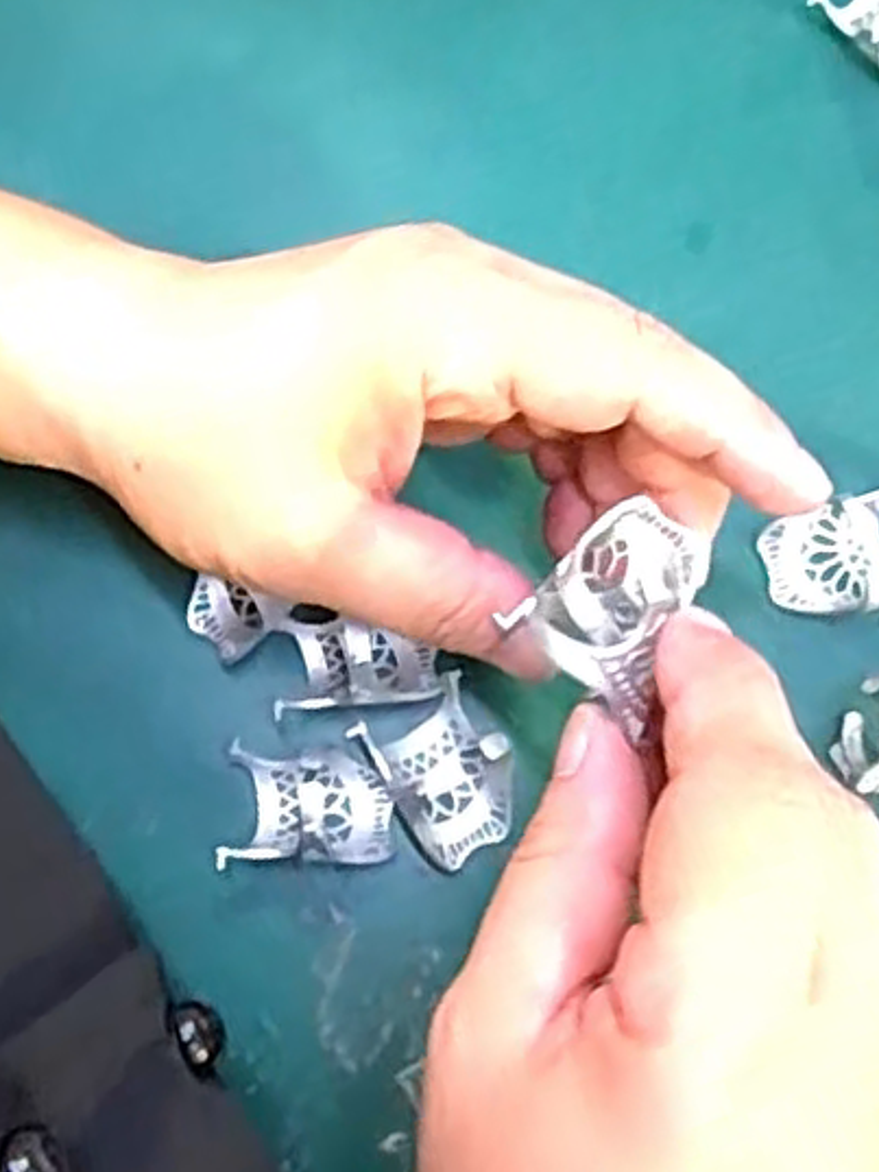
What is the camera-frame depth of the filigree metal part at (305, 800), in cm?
25.9
